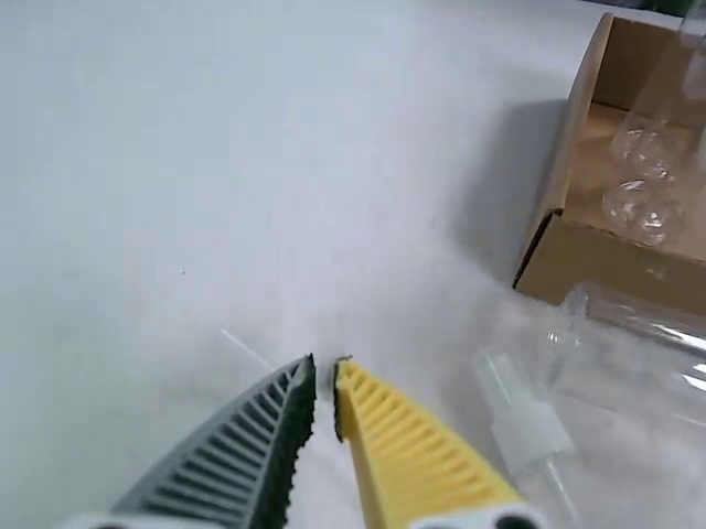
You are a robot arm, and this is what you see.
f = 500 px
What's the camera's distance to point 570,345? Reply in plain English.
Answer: 219 mm, roughly.
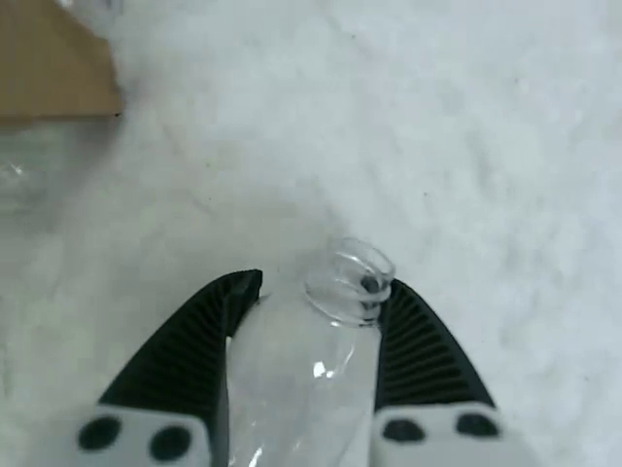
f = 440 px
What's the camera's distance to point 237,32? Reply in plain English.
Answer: 137 mm, roughly.
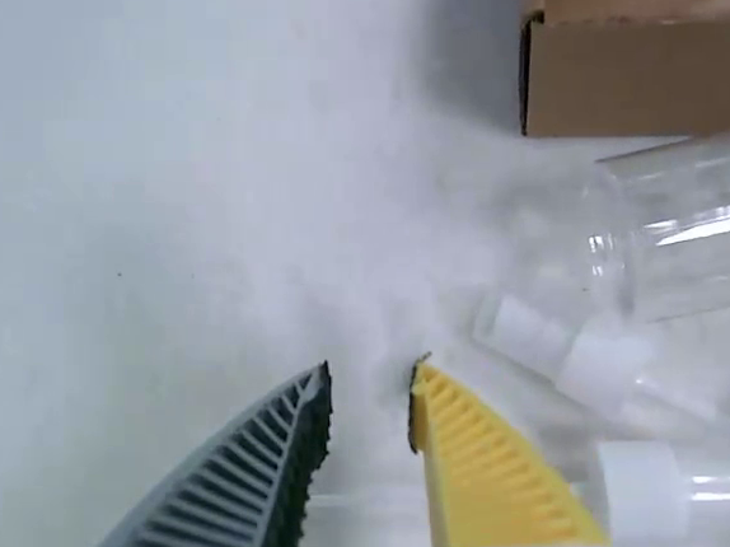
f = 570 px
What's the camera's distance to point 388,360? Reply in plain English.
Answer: 173 mm, roughly.
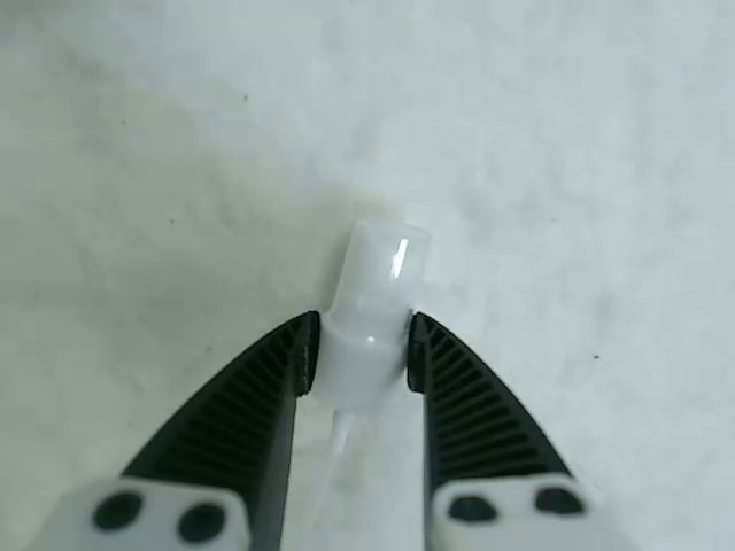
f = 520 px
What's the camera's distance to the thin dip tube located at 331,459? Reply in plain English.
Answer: 152 mm, roughly.
